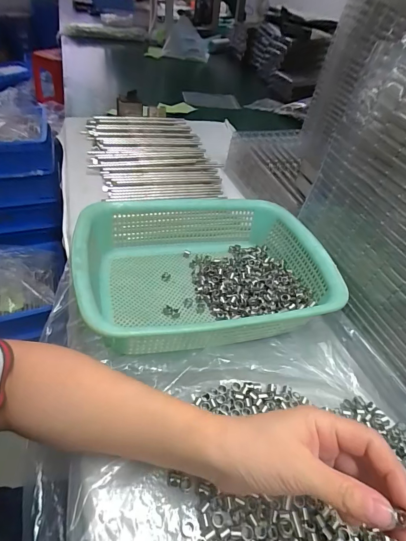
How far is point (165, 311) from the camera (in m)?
0.370
